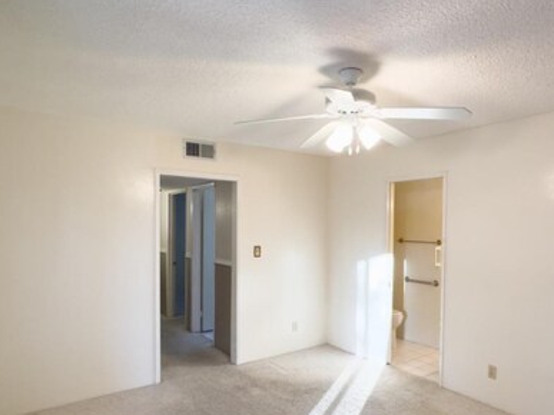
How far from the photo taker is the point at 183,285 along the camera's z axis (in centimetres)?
695

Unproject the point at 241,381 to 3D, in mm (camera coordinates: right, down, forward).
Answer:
(-326, 1647, 3957)

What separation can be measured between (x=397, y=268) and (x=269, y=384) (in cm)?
247

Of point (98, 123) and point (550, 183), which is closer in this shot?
point (550, 183)

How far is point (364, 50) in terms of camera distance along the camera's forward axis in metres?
2.17

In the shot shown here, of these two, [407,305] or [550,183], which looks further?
[407,305]

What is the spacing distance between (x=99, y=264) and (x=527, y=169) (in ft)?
11.7

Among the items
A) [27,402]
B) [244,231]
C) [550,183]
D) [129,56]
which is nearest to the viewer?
[129,56]

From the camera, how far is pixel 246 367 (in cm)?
435

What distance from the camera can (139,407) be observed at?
3.48 m

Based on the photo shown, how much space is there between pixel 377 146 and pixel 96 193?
264cm

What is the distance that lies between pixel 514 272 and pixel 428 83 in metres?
1.66

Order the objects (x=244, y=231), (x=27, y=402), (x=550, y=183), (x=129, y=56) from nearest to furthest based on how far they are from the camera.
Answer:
(x=129, y=56)
(x=550, y=183)
(x=27, y=402)
(x=244, y=231)

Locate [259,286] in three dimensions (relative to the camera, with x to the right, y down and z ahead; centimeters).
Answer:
(-17, 87, 463)

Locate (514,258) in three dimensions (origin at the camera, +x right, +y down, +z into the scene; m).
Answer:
(1.87, 0.40, 3.09)

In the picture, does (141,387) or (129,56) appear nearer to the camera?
(129,56)

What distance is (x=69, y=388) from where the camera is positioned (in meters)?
3.65

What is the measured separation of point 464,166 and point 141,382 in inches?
137

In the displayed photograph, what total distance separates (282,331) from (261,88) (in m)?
2.91

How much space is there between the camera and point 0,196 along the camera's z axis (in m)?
3.50

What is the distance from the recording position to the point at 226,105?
3231mm

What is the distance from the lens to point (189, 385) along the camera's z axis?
3.91 m

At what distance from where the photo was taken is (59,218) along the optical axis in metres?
3.69
